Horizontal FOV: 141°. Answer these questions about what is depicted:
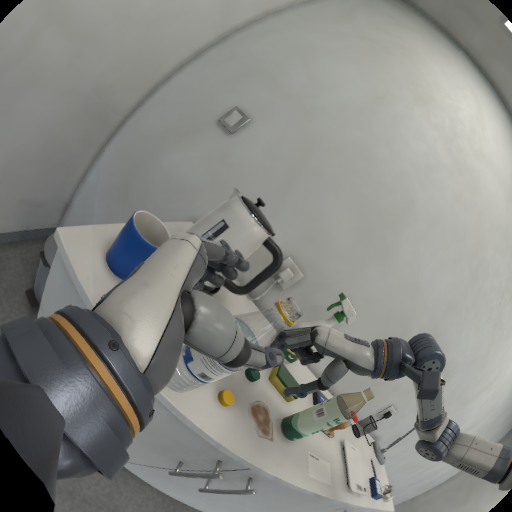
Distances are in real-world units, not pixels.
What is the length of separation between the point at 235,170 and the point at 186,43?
65.4 centimetres

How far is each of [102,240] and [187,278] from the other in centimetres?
30.7

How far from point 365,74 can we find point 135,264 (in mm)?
973

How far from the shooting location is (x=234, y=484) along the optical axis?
10.83 inches

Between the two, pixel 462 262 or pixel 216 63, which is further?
pixel 216 63

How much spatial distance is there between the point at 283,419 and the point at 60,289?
521 mm

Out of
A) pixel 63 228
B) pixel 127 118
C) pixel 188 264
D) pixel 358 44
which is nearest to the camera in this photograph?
pixel 188 264

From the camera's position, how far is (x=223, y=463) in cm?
25.5

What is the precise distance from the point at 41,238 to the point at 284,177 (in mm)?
1393

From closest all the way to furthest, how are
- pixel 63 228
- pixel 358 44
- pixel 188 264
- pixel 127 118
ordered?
pixel 188 264
pixel 63 228
pixel 358 44
pixel 127 118

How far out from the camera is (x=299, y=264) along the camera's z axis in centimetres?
67.7

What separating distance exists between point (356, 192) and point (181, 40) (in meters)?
0.93

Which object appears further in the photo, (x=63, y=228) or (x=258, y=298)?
(x=258, y=298)

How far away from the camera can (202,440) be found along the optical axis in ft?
0.81

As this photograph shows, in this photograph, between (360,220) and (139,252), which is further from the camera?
(360,220)

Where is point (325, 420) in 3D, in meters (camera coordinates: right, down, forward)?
(0.138, 0.326, 0.307)

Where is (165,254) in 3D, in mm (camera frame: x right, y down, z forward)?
(-49, -1, 106)

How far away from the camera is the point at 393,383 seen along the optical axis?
682mm

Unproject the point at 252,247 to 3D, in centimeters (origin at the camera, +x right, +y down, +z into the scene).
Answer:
(-0.7, -1.8, 44.4)

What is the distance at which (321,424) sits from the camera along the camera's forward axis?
1.008 ft

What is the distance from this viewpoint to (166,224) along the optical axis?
1.752 ft

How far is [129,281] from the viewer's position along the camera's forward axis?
81mm

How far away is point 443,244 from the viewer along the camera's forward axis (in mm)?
569
